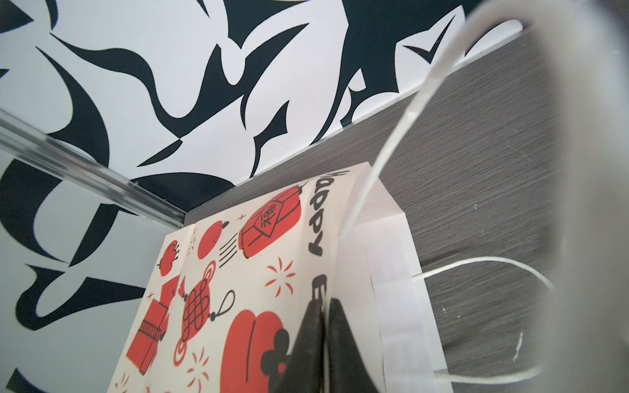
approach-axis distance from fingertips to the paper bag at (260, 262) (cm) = 4.5
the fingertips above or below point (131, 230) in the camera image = below
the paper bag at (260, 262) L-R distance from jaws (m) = left by 0.038
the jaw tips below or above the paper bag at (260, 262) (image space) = below
